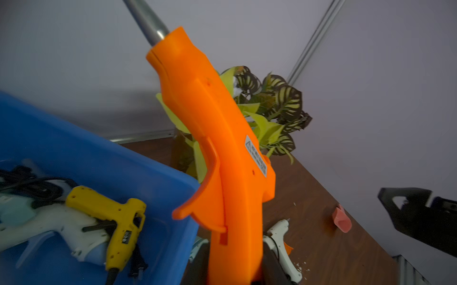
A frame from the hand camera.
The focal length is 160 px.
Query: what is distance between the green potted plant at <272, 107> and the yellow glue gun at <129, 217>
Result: 30.8 cm
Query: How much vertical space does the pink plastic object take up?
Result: 2.5 cm
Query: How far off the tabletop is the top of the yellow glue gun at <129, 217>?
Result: 6.9 cm
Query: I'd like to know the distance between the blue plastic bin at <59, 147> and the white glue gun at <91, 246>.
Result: 15.7 cm
